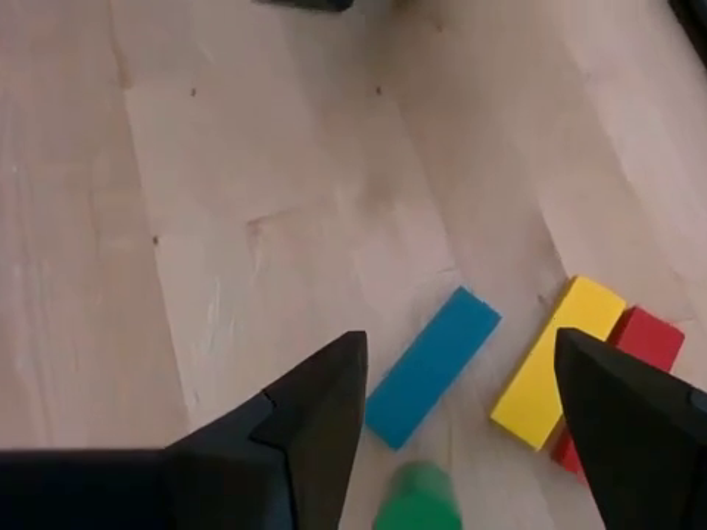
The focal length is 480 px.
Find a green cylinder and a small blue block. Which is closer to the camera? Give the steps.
Green cylinder: pixel (420, 507), depth ≈ 14.7 cm
Small blue block: pixel (420, 377), depth ≈ 20.1 cm
Depths: 14.7 < 20.1
Answer: green cylinder
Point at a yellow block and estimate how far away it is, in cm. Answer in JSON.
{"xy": [528, 410], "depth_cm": 19.5}
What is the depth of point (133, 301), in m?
0.228
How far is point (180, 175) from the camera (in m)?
0.244
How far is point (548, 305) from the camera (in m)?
0.220
